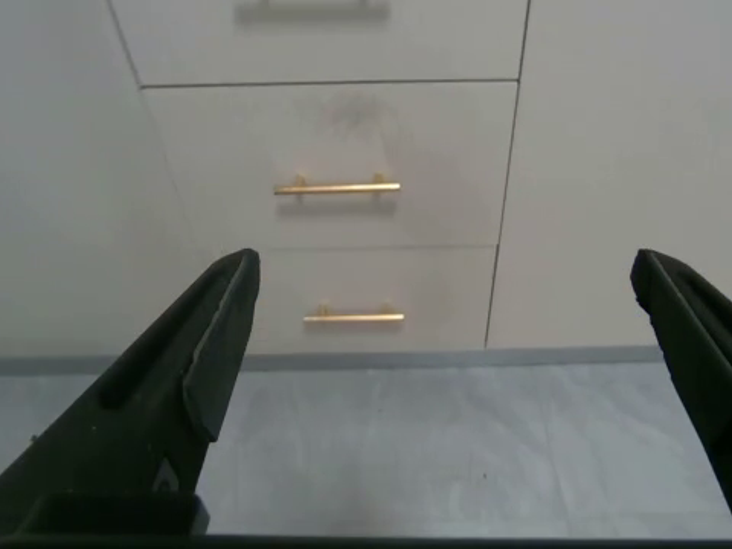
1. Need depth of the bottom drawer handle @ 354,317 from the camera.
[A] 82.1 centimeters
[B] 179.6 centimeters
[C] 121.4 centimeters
[A] 82.1 centimeters
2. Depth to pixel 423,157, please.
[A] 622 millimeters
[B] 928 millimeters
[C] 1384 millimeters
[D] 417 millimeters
[A] 622 millimeters
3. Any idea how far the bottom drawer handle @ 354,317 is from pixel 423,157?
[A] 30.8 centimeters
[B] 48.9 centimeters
[A] 30.8 centimeters
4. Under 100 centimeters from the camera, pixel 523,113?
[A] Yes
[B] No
[A] Yes
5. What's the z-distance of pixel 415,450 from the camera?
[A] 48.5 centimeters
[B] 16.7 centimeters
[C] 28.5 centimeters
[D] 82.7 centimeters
[D] 82.7 centimeters
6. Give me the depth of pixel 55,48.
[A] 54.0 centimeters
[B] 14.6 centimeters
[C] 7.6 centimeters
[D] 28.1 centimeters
[A] 54.0 centimeters
